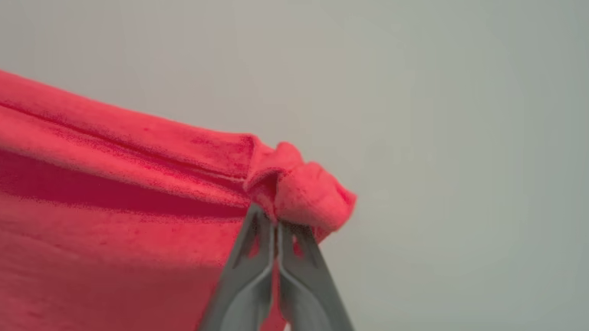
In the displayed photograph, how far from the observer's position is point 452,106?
0.233 meters

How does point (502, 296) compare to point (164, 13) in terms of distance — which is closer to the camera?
point (164, 13)

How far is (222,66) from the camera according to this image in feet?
0.760

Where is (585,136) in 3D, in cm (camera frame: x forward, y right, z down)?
(23.5, 17.3, -1.7)

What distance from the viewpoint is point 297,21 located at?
217mm

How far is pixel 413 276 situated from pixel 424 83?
148mm

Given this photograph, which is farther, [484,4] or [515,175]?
[515,175]

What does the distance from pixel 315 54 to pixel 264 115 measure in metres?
0.049

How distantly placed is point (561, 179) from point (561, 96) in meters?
0.056

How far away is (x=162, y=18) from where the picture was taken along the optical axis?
221mm

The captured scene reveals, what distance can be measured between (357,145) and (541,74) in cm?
10.9

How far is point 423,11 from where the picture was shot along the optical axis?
0.690 ft

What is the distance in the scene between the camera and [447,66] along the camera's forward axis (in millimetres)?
222

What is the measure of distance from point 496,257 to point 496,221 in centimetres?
3.1

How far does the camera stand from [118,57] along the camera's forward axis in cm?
23.4

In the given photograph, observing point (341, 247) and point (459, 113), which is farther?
point (341, 247)

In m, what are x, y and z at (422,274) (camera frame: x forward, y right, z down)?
(0.291, 0.096, 0.083)

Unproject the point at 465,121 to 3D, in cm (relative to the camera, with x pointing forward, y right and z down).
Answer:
(23.6, 10.3, -2.6)

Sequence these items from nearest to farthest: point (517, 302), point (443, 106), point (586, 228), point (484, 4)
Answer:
point (484, 4), point (443, 106), point (586, 228), point (517, 302)

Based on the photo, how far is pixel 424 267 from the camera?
0.287 metres

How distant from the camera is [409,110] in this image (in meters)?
0.236

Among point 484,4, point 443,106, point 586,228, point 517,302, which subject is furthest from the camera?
point 517,302

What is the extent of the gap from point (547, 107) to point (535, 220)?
3.13 inches
